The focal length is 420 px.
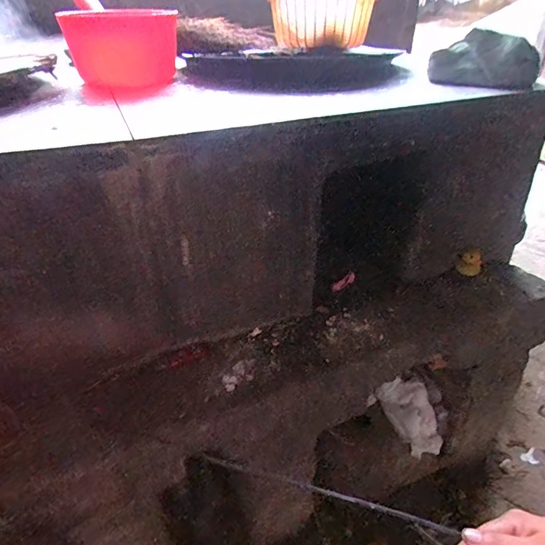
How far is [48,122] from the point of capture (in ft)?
1.546

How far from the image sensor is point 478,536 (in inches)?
14.34

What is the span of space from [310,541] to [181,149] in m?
0.712

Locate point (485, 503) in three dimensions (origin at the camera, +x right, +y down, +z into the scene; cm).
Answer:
(44.1, 47.9, 87.1)

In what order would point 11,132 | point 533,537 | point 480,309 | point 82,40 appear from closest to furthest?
point 533,537 → point 11,132 → point 82,40 → point 480,309

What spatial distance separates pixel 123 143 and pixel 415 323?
599 millimetres

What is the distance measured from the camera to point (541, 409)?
102.3 centimetres

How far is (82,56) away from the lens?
647 mm

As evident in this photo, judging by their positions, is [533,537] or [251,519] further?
[251,519]

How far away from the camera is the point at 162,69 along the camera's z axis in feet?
2.289

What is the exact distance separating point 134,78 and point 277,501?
2.592 ft

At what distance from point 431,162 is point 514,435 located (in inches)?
27.63

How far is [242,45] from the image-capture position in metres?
0.749

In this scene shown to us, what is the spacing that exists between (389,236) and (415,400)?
32.6 cm

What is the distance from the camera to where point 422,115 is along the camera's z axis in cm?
55.6

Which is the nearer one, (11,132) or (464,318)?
(11,132)

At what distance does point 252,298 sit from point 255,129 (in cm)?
25.4

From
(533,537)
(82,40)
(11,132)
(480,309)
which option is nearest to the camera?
(533,537)

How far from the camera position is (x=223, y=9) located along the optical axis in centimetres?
124.1

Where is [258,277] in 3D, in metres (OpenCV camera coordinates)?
(-0.021, 0.007, 0.621)

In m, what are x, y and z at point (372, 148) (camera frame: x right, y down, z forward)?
(0.144, -0.180, 0.601)

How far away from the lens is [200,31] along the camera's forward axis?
755 mm
